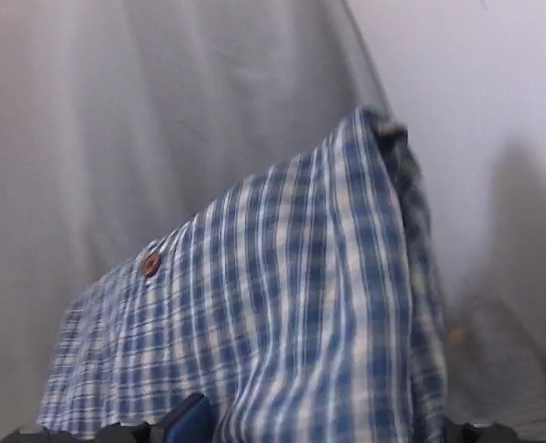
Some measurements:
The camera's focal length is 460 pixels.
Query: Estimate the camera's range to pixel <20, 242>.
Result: around 27.9 centimeters
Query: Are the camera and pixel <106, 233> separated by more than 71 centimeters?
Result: no
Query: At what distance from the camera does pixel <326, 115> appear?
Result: around 27.9 centimeters
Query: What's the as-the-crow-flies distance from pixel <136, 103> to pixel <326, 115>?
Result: around 11.6 centimeters
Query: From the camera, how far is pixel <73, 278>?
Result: around 29.0 centimeters
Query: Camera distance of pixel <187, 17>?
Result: around 25.9 centimeters
